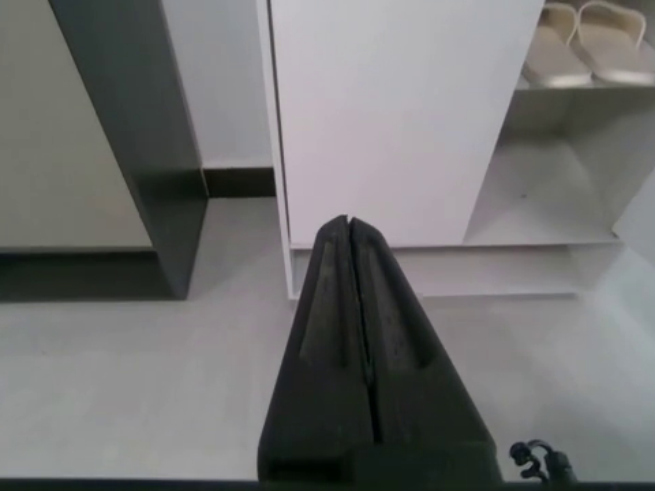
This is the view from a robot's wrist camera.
Give the pixel coordinates of the floor.

<82, 368>

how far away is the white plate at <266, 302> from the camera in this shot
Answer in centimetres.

I can't spot any white plate.

